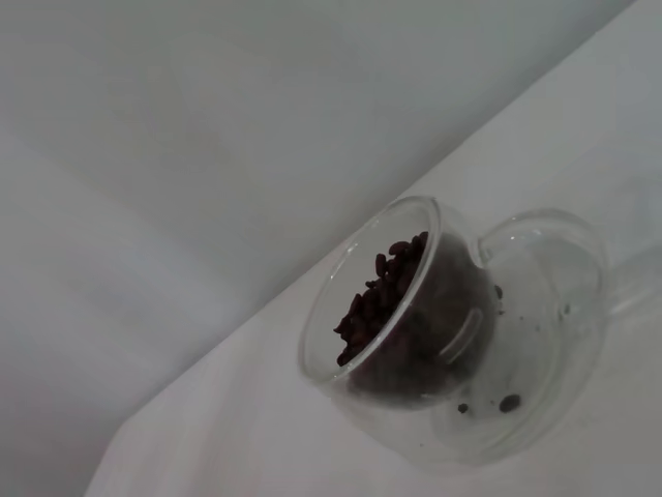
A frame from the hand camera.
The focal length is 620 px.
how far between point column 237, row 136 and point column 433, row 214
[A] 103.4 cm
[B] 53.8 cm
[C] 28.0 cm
[C] 28.0 cm
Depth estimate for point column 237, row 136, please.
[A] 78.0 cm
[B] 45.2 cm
[B] 45.2 cm
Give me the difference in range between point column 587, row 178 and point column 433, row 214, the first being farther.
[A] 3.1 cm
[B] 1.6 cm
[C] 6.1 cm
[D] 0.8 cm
[C] 6.1 cm
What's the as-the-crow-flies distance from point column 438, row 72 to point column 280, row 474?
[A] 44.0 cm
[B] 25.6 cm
[B] 25.6 cm
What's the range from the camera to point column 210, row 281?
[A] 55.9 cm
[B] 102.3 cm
[A] 55.9 cm
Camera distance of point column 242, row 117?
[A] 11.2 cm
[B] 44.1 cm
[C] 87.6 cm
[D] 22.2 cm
[B] 44.1 cm
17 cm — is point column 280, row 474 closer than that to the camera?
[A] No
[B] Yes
[A] No
